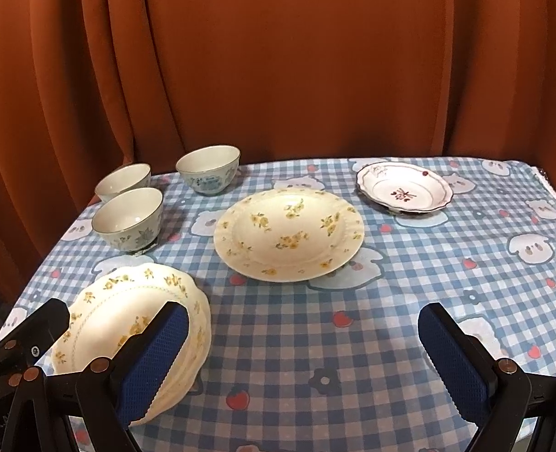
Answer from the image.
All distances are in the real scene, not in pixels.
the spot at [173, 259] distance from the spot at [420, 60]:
59 cm.
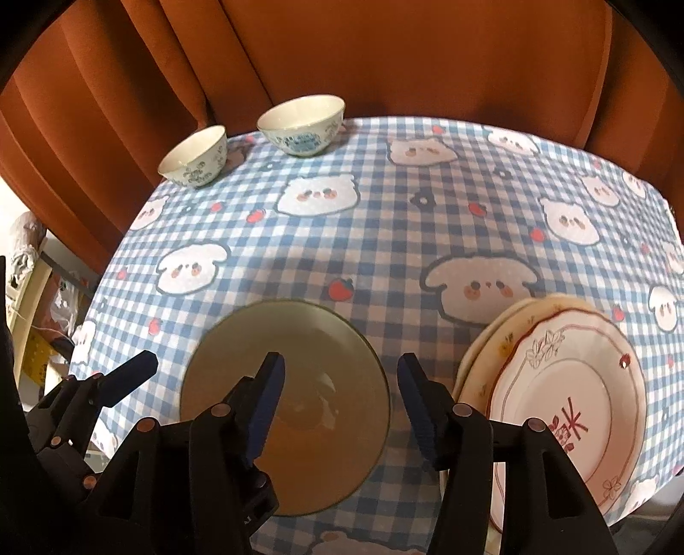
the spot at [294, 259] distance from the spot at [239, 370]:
14 cm.
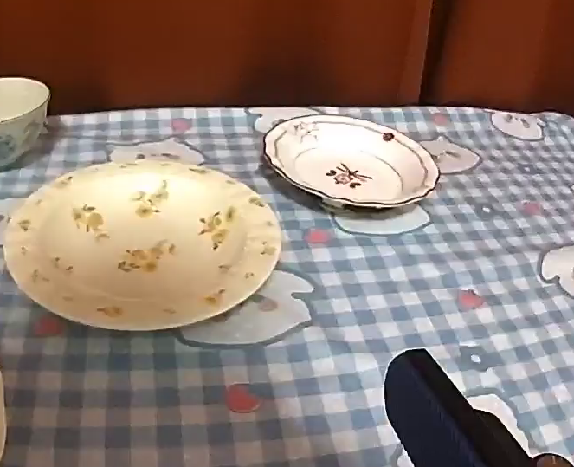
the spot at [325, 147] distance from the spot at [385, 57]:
17 cm.
